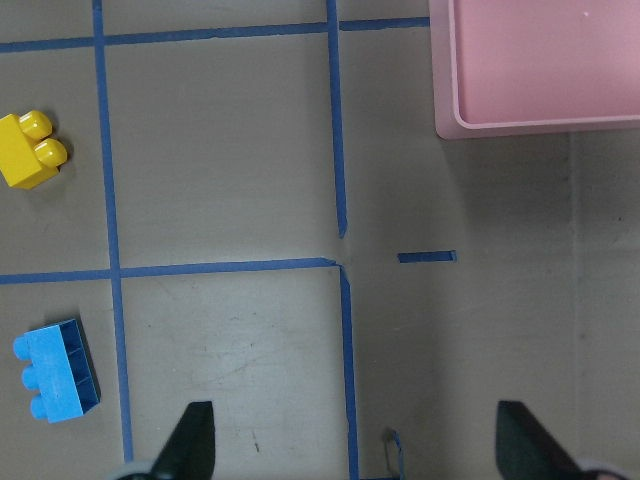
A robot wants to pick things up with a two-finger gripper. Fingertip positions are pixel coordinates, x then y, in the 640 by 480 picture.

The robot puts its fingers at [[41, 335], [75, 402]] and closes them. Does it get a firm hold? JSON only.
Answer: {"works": false, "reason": "too_narrow"}

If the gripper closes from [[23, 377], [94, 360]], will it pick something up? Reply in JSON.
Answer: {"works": true}

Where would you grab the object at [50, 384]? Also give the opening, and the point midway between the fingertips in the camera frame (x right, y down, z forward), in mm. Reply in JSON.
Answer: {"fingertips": [[19, 373], [99, 365]], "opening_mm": 87, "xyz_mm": [-275, 134, 484]}

